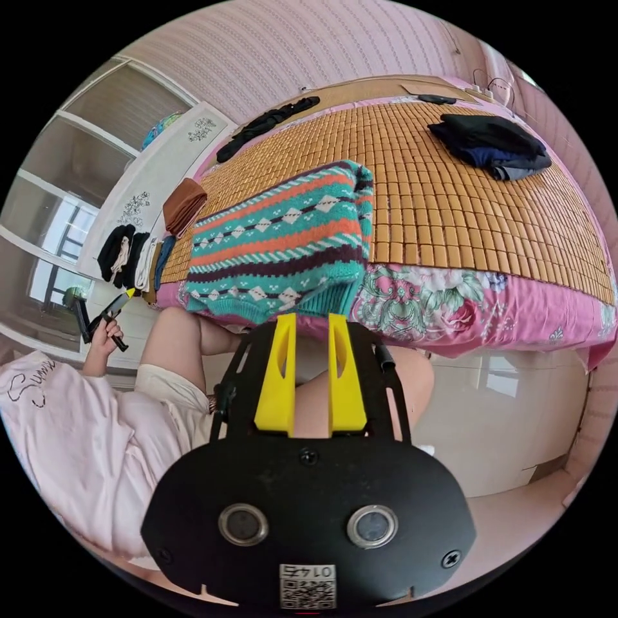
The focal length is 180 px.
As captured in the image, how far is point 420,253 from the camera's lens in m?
0.28

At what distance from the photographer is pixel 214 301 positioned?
476 mm

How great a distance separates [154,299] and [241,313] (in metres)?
0.85

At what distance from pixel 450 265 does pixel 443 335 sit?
0.406 ft

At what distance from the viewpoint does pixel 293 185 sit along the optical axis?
0.34 m

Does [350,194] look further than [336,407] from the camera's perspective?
Yes

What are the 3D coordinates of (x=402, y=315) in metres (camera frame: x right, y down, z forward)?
(0.161, 0.001, 0.296)

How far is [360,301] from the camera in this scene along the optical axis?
325mm

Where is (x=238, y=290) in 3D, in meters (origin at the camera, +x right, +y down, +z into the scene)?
(-0.177, -0.059, 0.421)

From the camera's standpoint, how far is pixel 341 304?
30.6 cm

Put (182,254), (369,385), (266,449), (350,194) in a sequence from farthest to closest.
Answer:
(182,254) > (350,194) > (369,385) > (266,449)

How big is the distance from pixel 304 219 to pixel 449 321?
323mm

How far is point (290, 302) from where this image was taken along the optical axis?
345 millimetres

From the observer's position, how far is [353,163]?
0.29m

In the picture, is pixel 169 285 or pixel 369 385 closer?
pixel 369 385

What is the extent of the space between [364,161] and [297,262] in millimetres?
376

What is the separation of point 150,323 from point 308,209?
5.448 ft

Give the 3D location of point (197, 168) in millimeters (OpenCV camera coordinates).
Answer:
(-1021, -1323, 1121)

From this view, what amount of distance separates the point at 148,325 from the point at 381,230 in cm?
178.2

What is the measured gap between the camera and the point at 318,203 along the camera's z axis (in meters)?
0.30

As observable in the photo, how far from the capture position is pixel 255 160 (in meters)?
0.68

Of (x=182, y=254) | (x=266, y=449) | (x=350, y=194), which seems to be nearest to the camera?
(x=266, y=449)

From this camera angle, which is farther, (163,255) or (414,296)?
(163,255)
